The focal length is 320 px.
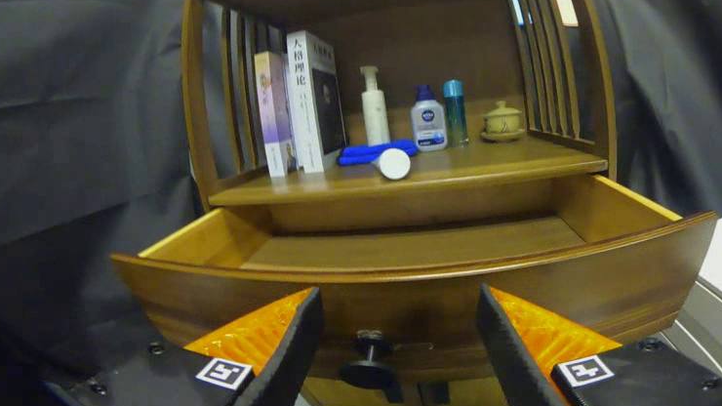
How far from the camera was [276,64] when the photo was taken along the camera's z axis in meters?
0.501

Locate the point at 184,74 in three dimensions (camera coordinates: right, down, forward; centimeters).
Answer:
(-26.3, -19.8, 37.6)

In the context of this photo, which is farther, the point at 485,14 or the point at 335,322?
the point at 485,14

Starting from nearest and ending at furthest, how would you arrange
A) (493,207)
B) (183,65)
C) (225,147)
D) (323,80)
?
(183,65), (493,207), (323,80), (225,147)

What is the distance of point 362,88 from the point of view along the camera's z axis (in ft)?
2.185

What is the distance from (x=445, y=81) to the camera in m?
0.618

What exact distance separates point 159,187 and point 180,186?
7.5cm

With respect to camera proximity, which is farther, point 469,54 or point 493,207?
point 469,54

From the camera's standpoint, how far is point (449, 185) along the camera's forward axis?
33.9 centimetres

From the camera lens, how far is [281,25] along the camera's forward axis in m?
0.619

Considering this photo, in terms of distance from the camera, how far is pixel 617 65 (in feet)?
2.300

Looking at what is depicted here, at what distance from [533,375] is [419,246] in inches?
14.89

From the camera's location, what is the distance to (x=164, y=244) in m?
0.304

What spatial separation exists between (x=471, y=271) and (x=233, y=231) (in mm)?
383

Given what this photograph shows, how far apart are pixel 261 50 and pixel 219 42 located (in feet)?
1.424

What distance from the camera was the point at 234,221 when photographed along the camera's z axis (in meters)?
0.457

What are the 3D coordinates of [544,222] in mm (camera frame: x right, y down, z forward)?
(276, 40, 429)

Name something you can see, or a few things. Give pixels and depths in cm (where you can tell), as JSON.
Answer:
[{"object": "wooden cabinet", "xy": [397, 126]}, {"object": "small pot", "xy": [501, 121], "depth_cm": 52.3}, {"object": "tabletop", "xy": [476, 168]}, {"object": "drawer stand books", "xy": [300, 101], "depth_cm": 49.3}]
